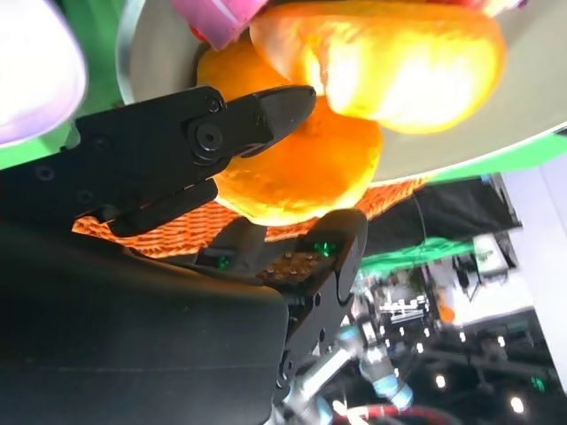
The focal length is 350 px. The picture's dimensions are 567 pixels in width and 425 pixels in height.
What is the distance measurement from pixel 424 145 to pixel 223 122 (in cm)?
14.8

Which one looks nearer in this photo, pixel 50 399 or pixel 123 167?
pixel 50 399

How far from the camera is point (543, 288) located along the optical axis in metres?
1.944

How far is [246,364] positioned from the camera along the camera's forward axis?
94 millimetres

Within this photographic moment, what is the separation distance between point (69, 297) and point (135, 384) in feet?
0.074

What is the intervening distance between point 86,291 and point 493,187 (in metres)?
1.105

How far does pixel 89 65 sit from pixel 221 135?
0.488ft

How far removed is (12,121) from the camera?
0.207 meters

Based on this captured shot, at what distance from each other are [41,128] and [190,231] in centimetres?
17.1

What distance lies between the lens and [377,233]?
0.896 meters

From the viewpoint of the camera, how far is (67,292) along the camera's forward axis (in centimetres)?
6.0

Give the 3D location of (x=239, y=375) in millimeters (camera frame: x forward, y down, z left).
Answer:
(92, 44, 13)

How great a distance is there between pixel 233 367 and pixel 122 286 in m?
0.039

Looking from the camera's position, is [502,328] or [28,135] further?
[502,328]

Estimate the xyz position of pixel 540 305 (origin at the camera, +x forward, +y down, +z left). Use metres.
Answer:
(1.974, 0.542, -1.467)

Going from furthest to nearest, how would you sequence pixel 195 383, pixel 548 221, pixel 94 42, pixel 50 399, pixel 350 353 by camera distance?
pixel 548 221
pixel 350 353
pixel 94 42
pixel 195 383
pixel 50 399

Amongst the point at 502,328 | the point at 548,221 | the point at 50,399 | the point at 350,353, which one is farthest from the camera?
the point at 502,328

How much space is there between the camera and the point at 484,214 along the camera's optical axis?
0.951m

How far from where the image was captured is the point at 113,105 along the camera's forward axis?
0.814 feet

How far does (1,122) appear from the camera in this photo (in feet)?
0.672

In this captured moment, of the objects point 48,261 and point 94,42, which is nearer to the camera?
point 48,261

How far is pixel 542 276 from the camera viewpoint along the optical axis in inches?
76.13

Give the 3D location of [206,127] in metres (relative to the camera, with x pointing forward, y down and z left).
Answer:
(0.111, -0.027, 0.026)
